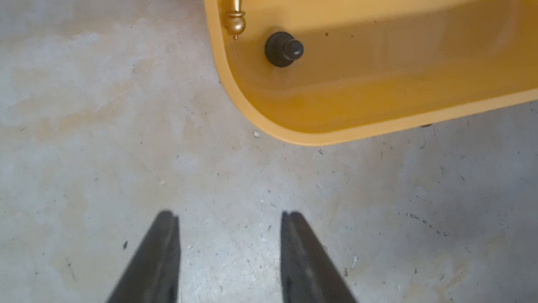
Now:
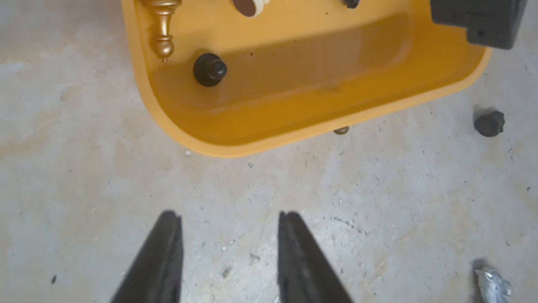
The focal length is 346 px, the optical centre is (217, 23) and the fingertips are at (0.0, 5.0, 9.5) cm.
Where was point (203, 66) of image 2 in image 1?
[276, 45]
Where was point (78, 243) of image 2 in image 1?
[148, 213]
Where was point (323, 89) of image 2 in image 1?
[407, 76]
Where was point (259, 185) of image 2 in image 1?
[330, 173]
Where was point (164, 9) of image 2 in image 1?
out of view
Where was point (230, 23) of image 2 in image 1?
[305, 0]
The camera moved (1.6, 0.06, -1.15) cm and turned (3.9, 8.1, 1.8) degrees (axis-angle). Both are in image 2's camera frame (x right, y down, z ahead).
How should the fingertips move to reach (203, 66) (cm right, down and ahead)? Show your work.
Match in image 1: (276, 45)
Lens distortion: small
Corrected for the turn = (276, 45) rotated by (-3.9, -8.1, -1.8) degrees = (228, 67)
Disparity in x = 228 − 203 = 25 px
Pixels from centre = 228 − 217 = 11 px
Depth = (focal length × move right − pixels from centre × move ahead) / disparity = (346 × 1.6 − 11 × (-1.15)) / 25 = (553.6 − (-12.65)) / 25 = 566.25 / 25 = 22.6 cm
Right of the camera = (x − centre x) × depth / focal length = (203 − 217) × 22.6 / 346 = -0.9 cm
Down from the camera = (y − centre y) × depth / focal length = (66 − 23) × 22.6 / 346 = 2.8 cm
From the fingertips = (right, down, depth) − fingertips = (-0.9, 2.8, 22.6) − (0.0, 5.0, 9.5) = (-0.9, -2.2, 13.1) cm
If I closed now, would that point be between the fingertips? no
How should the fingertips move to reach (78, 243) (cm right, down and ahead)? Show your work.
Match in image 1: (148, 213)
Lens distortion: small
Corrected for the turn = (148, 213) rotated by (-3.9, -8.1, -1.8) degrees = (98, 256)
Disparity in x = 98 − 78 = 20 px
Pixels from centre = 98 − 217 = -119 px
Depth = (focal length × move right − pixels from centre × move ahead) / disparity = (346 × 1.6 − (-119) × (-1.15)) / 20 = (553.6 − 136.85) / 20 = 416.75 / 20 = 20.8 cm
Right of the camera ≈ -8.4 cm
Down from the camera ≈ 12.4 cm
From the fingertips = (right, down, depth) − fingertips = (-8.4, 12.4, 20.8) − (0.0, 5.0, 9.5) = (-8.4, 7.4, 11.3) cm
If I closed now, would that point be between the fingertips? no
